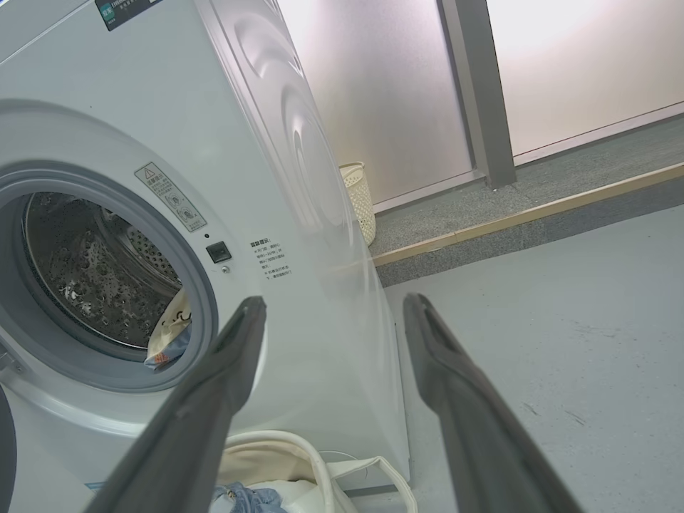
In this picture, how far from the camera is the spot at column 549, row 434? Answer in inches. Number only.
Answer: 22.6
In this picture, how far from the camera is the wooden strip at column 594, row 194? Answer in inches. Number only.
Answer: 38.0
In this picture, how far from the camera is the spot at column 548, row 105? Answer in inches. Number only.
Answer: 47.7
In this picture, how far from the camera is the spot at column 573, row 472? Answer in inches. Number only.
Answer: 20.2
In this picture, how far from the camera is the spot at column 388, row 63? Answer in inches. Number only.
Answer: 47.6
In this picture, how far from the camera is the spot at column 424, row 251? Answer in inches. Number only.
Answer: 42.8
